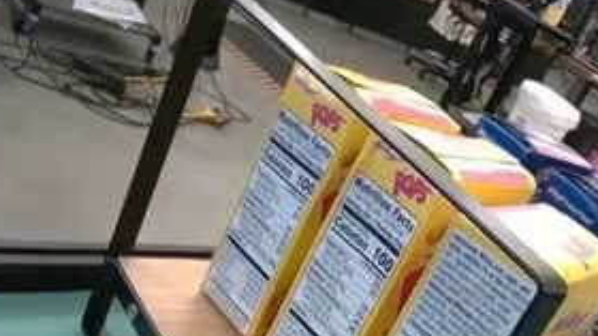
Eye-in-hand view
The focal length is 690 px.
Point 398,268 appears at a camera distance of 25.5 centimeters.
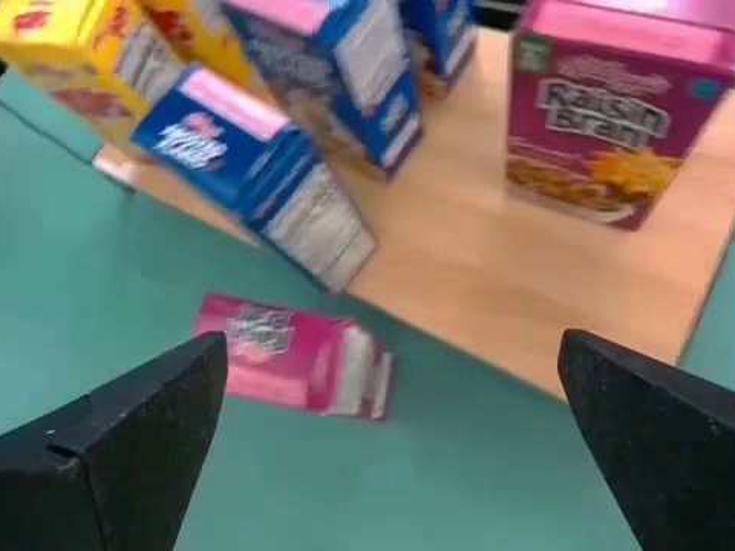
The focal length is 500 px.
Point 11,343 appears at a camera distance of 41.8 centimeters.
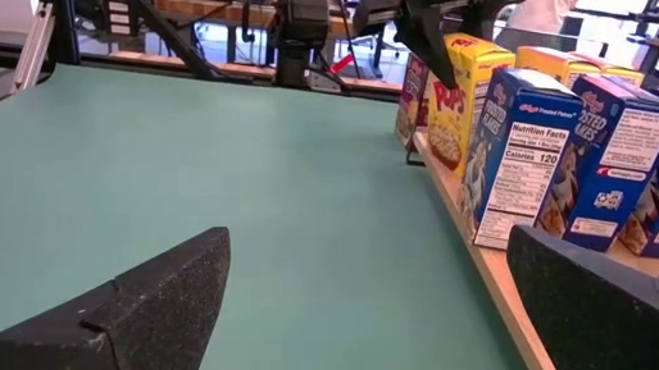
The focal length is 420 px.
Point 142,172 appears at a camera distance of 43.6 centimeters.
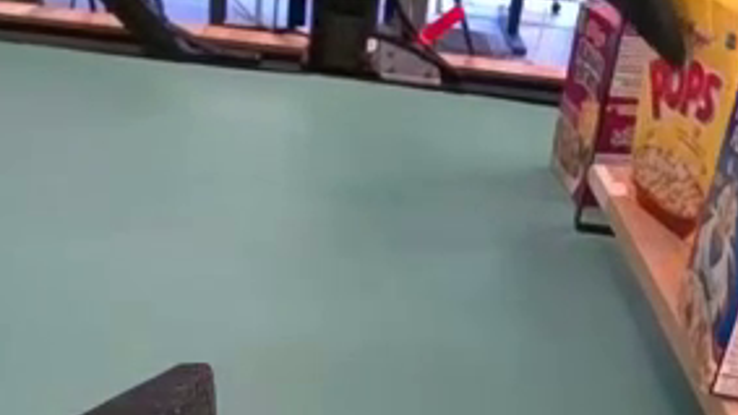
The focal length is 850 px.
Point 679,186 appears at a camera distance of 41.8 centimeters.
